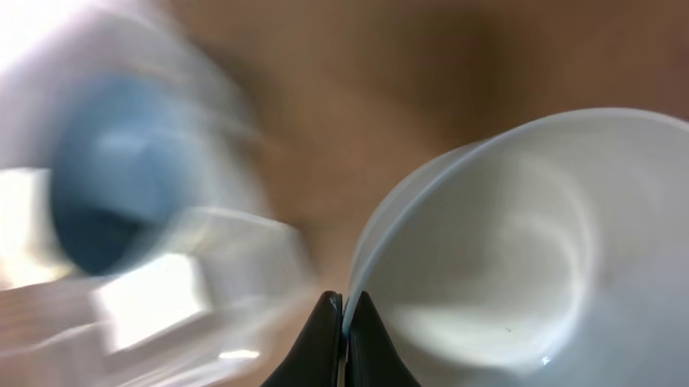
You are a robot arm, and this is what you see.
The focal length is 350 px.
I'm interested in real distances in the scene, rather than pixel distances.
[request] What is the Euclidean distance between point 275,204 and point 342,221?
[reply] 8 centimetres
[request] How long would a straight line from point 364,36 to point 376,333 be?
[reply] 32 centimetres
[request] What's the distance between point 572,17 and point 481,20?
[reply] 7 centimetres
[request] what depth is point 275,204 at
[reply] 35 centimetres
